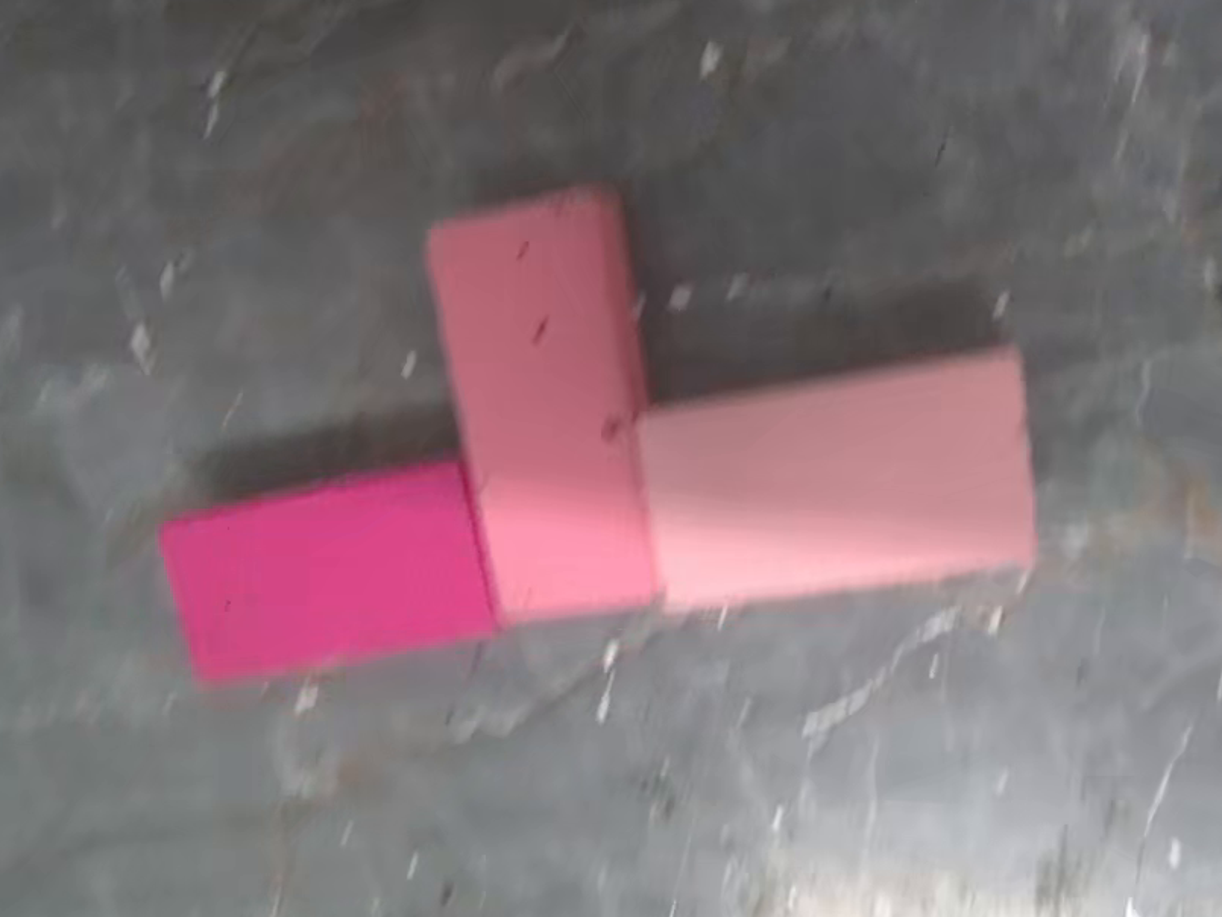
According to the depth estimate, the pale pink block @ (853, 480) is 16 centimeters from the camera.
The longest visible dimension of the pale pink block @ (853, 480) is 6 centimeters.
